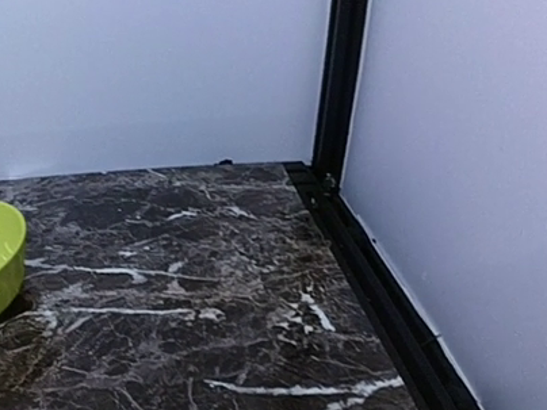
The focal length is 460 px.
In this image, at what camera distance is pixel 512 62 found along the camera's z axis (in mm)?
257

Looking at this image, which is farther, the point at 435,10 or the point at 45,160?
the point at 45,160

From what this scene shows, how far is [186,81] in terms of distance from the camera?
472 millimetres

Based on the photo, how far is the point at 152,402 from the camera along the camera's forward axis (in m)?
0.234

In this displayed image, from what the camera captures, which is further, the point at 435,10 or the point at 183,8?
the point at 183,8

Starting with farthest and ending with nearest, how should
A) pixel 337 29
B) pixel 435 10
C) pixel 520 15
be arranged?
pixel 337 29, pixel 435 10, pixel 520 15

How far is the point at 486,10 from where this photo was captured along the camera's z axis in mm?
274

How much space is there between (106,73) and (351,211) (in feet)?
0.991

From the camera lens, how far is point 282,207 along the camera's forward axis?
0.422 meters

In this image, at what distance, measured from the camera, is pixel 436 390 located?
0.846 ft

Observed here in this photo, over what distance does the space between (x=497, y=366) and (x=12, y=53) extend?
50.9cm

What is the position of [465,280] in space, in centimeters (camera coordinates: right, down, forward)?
(14.0, 5.4, 31.6)

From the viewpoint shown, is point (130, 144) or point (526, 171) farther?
point (130, 144)

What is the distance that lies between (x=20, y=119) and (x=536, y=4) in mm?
476

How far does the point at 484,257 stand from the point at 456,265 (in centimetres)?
3.4

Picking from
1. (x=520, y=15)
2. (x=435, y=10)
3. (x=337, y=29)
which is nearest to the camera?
(x=520, y=15)

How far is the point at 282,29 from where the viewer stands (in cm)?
46.8

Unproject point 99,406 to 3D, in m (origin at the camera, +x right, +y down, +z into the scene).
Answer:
(-0.096, 0.111, 0.227)

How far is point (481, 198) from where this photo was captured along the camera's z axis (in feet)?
0.983

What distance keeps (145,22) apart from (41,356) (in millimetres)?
329

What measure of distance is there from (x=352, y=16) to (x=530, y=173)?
0.916ft

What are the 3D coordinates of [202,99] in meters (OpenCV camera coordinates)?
(-0.076, -0.114, 0.487)

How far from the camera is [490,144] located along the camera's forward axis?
0.943 feet
